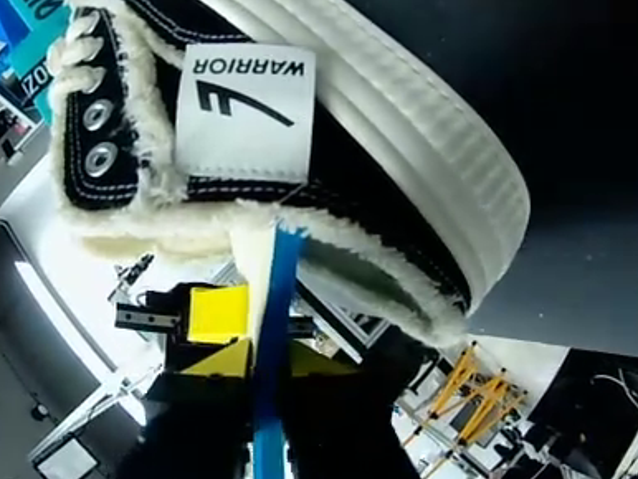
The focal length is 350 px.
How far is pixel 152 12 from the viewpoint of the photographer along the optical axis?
0.304 ft

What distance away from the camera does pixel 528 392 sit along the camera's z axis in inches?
94.46

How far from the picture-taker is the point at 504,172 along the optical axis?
0.281 ft

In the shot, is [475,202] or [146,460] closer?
[146,460]

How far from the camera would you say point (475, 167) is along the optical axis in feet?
0.278

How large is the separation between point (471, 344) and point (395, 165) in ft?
10.107

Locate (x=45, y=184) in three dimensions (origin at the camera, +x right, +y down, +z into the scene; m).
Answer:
(-2.611, -0.485, 2.555)

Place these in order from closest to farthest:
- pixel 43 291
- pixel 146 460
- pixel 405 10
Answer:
pixel 146 460 → pixel 405 10 → pixel 43 291

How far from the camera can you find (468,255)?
9.3 centimetres

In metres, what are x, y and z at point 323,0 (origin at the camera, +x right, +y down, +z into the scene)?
(0.004, -0.074, 0.090)

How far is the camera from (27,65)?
337mm

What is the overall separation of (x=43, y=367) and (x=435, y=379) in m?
3.517

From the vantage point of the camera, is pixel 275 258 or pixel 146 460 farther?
pixel 275 258

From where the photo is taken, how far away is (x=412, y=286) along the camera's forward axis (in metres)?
0.098

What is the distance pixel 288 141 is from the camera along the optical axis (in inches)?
3.25

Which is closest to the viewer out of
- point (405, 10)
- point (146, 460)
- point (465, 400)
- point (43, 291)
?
point (146, 460)

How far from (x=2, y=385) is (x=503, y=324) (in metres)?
3.245

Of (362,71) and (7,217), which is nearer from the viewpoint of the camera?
(362,71)

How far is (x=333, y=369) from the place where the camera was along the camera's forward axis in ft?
0.295

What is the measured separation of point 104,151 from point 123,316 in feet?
0.515

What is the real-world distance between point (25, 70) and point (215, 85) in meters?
0.527

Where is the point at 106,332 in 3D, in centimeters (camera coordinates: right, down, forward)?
(-185.2, 89.1, 261.6)

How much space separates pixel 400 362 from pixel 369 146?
6.455 feet
